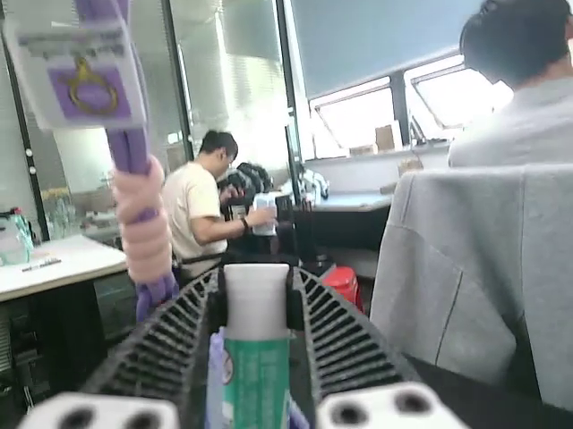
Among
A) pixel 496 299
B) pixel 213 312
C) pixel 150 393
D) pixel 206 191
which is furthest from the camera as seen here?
pixel 206 191

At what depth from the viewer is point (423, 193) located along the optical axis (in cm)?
59.5

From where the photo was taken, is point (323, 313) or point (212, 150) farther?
point (212, 150)

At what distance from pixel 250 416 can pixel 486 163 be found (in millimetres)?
653

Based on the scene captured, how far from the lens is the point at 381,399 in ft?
0.256

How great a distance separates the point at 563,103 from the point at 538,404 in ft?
1.485

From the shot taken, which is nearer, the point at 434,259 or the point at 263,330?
the point at 263,330

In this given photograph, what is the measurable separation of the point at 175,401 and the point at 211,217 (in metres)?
1.464

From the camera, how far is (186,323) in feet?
0.339

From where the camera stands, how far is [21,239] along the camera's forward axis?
1.540m

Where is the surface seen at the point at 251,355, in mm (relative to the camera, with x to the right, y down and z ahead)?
(-10, 46, 129)

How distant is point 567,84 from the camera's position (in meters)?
0.629

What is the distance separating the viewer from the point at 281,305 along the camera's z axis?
131 mm

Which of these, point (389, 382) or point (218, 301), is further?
point (218, 301)

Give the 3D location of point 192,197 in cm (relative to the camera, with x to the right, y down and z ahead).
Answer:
(-33.8, -4.9, 153.9)

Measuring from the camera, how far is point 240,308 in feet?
0.421

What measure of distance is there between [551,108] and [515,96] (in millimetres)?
64

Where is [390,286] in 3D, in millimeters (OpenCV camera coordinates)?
(168, 118, 624)

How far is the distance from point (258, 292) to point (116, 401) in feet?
0.195

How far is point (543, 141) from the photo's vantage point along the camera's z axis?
0.608 m

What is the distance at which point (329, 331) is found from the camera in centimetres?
9.9

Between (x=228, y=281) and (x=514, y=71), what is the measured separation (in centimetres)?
73.6

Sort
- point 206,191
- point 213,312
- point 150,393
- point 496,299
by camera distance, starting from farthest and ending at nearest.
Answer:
point 206,191 → point 496,299 → point 213,312 → point 150,393
